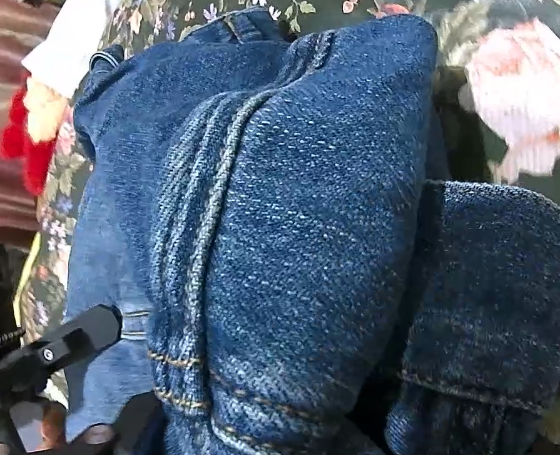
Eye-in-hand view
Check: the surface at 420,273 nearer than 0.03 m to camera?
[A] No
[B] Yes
A
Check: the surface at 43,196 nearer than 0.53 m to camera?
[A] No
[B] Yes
B
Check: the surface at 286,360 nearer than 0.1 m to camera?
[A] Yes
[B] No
A
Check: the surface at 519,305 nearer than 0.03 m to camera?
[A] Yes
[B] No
B
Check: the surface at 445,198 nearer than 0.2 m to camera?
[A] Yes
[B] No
A
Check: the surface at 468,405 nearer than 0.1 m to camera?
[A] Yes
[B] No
A
